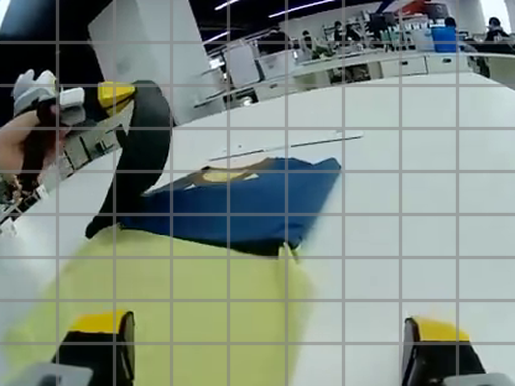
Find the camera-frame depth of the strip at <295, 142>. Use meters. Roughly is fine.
0.44 meters.
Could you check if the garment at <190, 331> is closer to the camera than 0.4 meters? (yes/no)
Yes.
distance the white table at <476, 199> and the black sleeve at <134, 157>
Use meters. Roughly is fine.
0.36 meters.
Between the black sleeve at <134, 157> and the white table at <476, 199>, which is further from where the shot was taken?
The black sleeve.
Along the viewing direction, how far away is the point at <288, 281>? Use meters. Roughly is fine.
0.17 meters.
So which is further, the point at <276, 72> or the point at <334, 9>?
The point at <334, 9>.
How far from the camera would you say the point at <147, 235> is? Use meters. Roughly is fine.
0.31 meters.
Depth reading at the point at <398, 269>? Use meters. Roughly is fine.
0.15 meters.
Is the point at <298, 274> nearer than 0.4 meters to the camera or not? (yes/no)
Yes.
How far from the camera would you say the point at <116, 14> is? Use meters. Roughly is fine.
2.18 meters.
